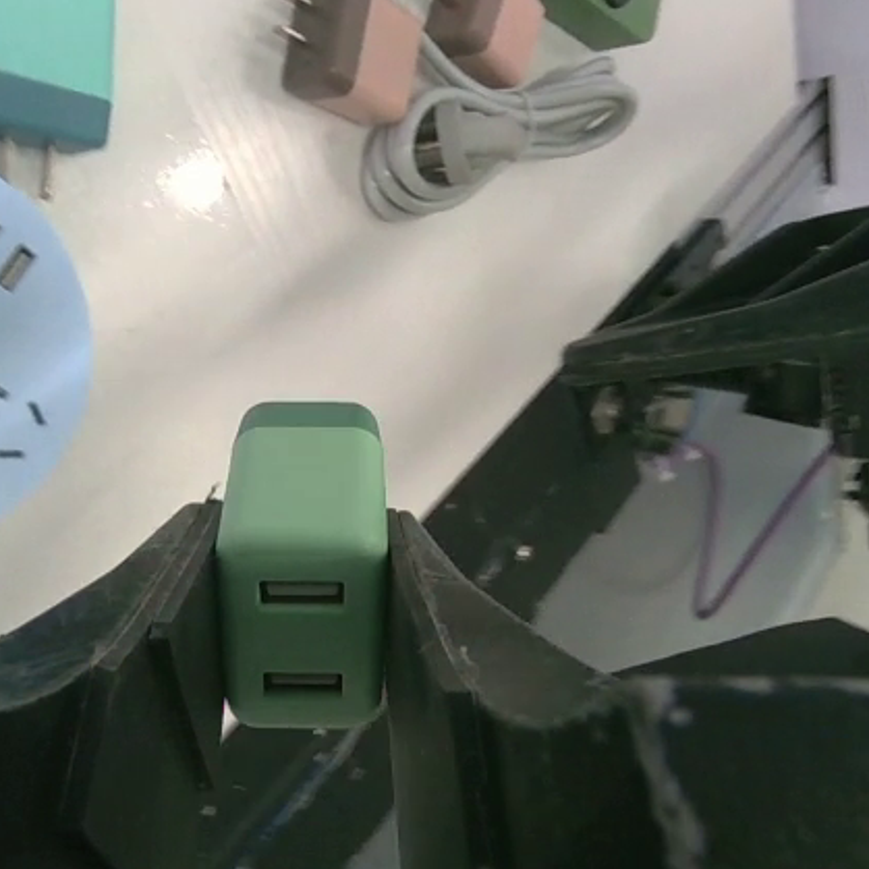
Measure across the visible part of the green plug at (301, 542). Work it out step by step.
True size ≈ 5.6 cm
Opposite edges: (301, 403), (301, 726)
Size in the image = 726 - 403 = 323 px
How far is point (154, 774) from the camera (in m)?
0.09
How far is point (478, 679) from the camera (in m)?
0.07
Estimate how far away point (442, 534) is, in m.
0.42
